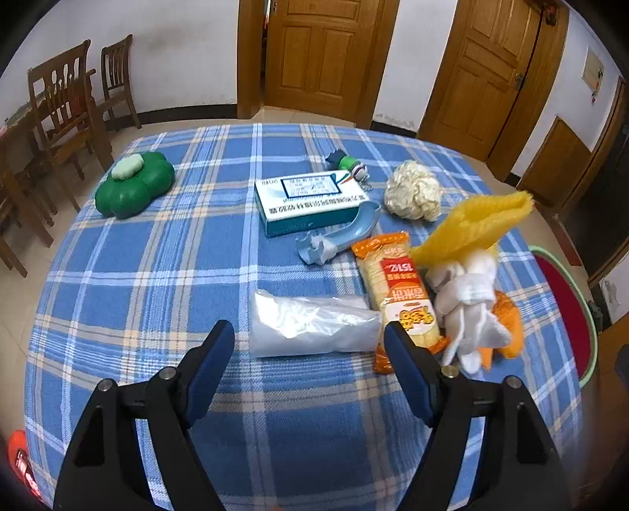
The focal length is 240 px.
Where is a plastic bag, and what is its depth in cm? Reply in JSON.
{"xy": [287, 325], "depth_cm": 12.2}
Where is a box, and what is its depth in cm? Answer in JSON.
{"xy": [315, 199], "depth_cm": 18.8}
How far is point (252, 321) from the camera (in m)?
0.12
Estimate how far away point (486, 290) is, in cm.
11.7
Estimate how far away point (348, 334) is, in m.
0.12
